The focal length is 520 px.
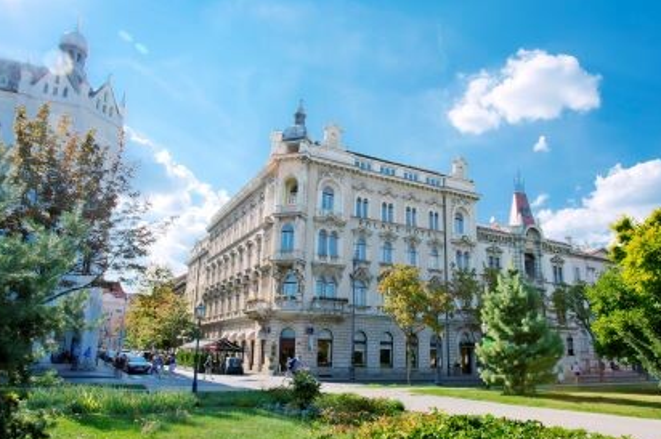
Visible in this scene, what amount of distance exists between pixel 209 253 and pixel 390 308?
37.6 m

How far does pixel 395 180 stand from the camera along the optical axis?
49.1m

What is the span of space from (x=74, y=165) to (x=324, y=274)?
81.3 ft

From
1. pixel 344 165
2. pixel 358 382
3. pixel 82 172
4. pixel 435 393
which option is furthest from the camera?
pixel 344 165

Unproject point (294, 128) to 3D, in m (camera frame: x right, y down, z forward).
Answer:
(-3.32, -8.54, 49.24)

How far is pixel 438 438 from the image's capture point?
1011 cm

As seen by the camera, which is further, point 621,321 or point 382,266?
point 382,266

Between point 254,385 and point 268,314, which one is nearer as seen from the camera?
point 254,385

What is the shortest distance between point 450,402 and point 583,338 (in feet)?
147

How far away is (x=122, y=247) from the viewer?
962 inches

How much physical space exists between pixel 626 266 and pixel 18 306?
33205mm

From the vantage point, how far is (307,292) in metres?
43.3

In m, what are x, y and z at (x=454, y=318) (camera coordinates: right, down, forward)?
(11.69, 9.26, 47.70)

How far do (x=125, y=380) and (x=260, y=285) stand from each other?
18.9m

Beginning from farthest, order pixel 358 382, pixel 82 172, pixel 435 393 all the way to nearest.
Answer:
pixel 358 382
pixel 435 393
pixel 82 172

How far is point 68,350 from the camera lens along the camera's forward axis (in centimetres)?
3943

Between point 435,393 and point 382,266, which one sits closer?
point 435,393

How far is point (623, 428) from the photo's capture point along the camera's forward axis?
46.9ft

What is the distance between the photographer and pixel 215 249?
65764 mm

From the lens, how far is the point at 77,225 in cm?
890

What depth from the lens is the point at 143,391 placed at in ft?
62.0

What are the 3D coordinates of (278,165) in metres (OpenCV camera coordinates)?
(-4.55, -4.75, 46.35)

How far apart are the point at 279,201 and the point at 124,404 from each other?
3120 cm
